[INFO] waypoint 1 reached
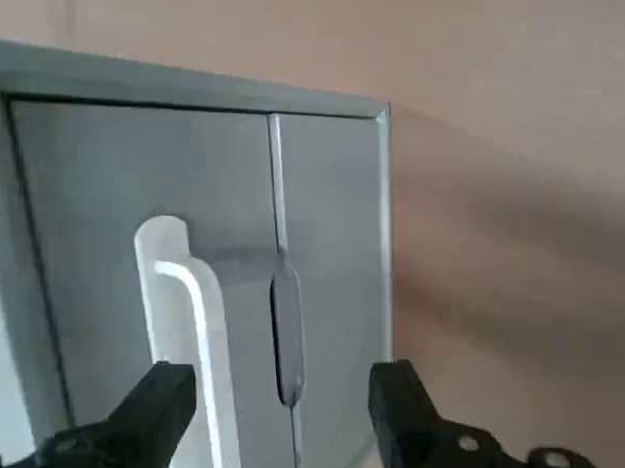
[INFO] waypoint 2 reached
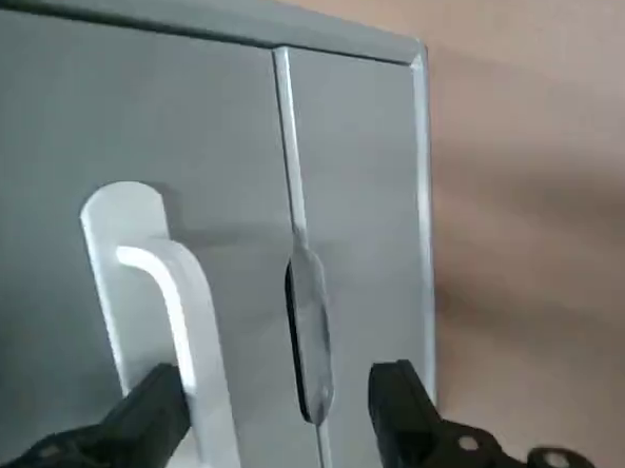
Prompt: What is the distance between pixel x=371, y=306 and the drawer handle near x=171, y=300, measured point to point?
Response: Somewhere around 0.17 metres.

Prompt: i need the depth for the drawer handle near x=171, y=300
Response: Estimated at 0.13 metres.

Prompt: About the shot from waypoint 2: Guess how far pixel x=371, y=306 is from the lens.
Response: Approximately 0.28 metres.

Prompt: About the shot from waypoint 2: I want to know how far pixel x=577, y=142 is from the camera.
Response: It's 0.27 metres away.

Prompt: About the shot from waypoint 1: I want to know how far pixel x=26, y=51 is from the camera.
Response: The camera is 0.15 metres from pixel x=26, y=51.

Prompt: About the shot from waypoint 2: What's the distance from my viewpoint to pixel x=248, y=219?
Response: Somewhere near 0.19 metres.

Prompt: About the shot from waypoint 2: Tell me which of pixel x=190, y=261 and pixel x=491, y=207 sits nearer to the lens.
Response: Pixel x=190, y=261 is closest.

